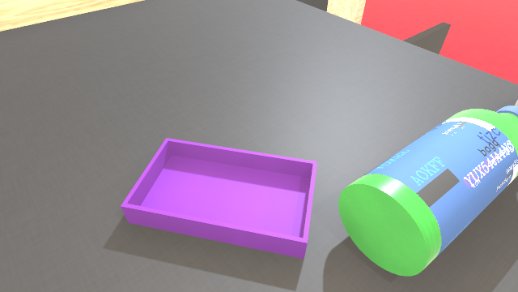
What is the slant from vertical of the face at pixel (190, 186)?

90°

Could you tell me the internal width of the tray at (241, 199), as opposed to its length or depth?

75 mm

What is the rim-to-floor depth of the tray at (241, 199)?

18 mm

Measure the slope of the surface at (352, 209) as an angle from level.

90°

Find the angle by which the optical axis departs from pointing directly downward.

48°

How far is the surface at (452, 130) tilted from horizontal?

22°

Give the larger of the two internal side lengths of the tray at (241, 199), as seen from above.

136 mm

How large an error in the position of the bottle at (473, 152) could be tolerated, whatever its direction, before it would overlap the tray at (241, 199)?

20 mm

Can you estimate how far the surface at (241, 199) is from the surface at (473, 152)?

176 mm

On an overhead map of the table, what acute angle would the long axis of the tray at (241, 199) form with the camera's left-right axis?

13°

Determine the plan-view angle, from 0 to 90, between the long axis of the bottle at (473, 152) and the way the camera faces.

53°

